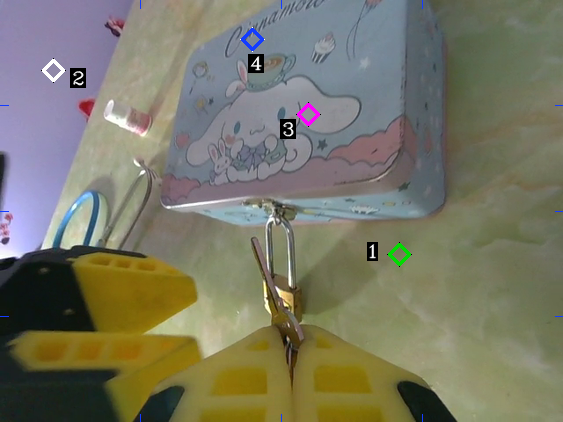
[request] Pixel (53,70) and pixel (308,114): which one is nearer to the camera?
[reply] pixel (308,114)
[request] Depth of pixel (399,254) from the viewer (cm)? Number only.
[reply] 20.1
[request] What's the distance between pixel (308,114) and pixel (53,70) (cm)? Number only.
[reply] 67.3
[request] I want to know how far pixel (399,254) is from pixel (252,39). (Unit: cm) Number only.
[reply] 16.3
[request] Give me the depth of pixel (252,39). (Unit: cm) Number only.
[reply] 21.8
